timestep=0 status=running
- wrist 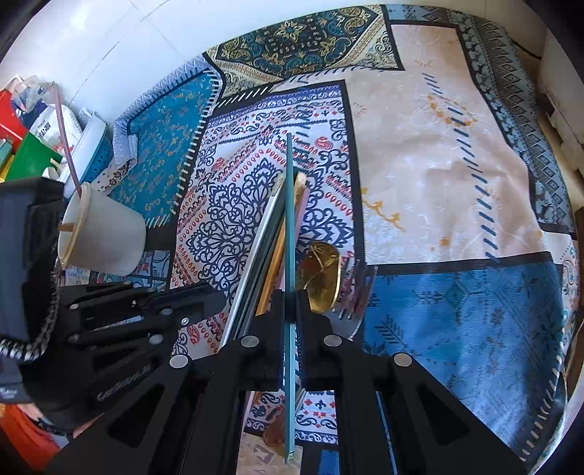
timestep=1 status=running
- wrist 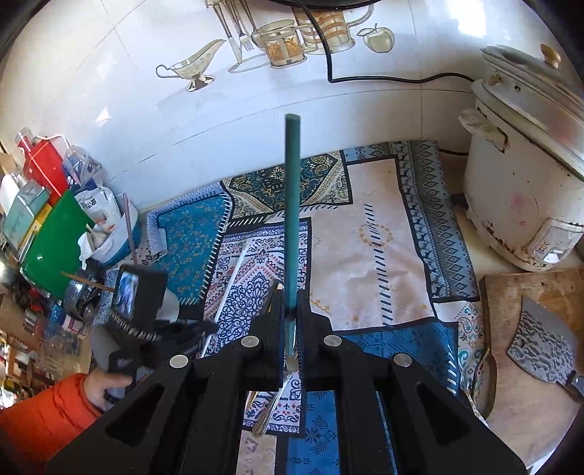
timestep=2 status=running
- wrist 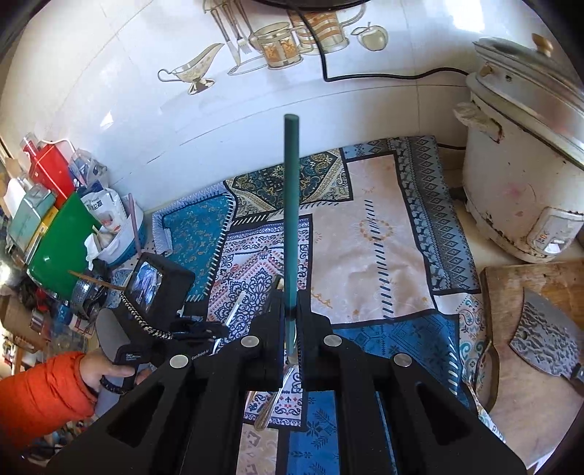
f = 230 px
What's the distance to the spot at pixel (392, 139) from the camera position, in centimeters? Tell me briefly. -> Roughly 34.1 cm.
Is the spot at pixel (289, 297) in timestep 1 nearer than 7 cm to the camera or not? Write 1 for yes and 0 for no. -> 0
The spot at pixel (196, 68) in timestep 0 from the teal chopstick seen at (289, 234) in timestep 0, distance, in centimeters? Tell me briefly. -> My estimate is 30.4 cm.
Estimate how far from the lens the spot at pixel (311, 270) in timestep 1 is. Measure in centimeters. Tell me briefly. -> Depth: 32.6 cm.
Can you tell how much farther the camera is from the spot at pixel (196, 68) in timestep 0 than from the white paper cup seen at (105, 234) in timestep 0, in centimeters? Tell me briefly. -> 6.5 cm farther.
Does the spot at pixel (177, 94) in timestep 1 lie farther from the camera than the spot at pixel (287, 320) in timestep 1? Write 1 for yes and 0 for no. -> 1
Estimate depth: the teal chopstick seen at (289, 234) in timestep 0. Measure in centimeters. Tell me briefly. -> 13.0 cm.
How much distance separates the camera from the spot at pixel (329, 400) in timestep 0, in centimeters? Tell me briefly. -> Approximately 12.5 cm.
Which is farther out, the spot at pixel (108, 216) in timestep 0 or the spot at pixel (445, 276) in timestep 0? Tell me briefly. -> The spot at pixel (108, 216) in timestep 0.
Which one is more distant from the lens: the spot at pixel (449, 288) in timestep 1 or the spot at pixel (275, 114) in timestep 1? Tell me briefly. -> My answer is the spot at pixel (275, 114) in timestep 1.
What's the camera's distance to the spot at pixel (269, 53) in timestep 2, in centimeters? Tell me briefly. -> I'd say 25.0 cm.
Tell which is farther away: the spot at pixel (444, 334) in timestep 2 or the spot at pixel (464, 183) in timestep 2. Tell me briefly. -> Probably the spot at pixel (464, 183) in timestep 2.
